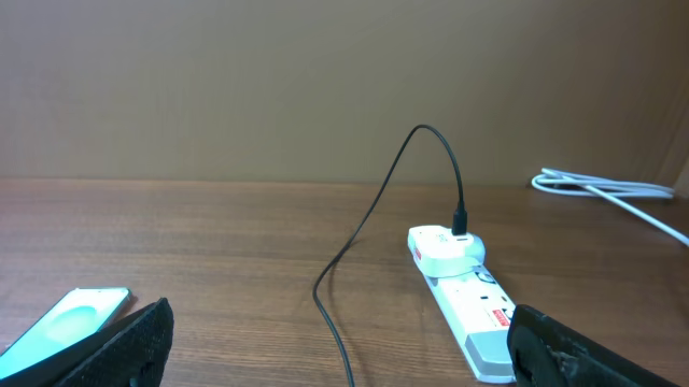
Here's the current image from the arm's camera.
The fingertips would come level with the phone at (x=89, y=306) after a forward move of 19.5 centimeters.
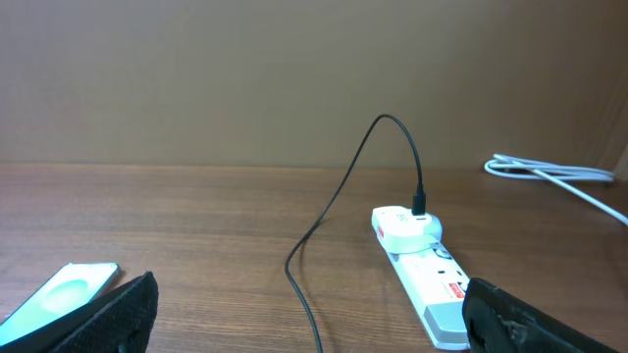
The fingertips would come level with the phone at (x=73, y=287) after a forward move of 18.4 centimeters.
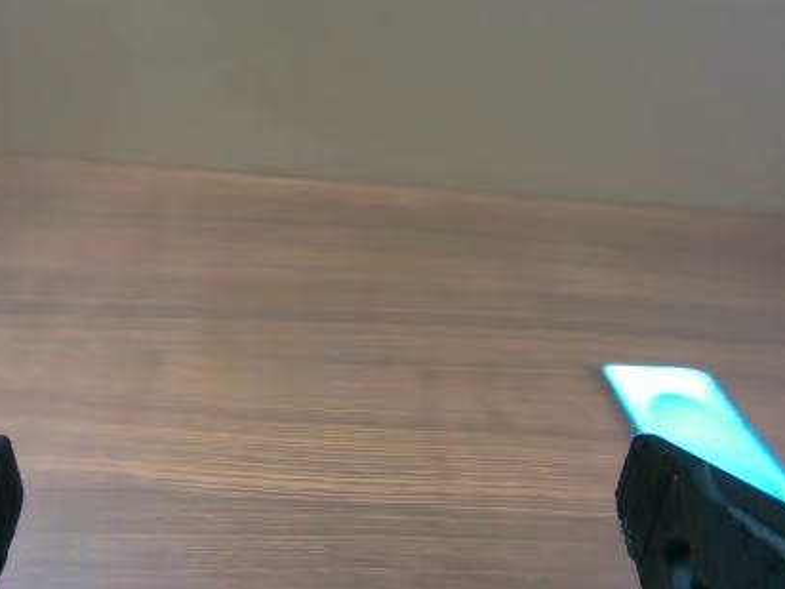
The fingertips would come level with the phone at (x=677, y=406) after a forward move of 21.9 centimeters.
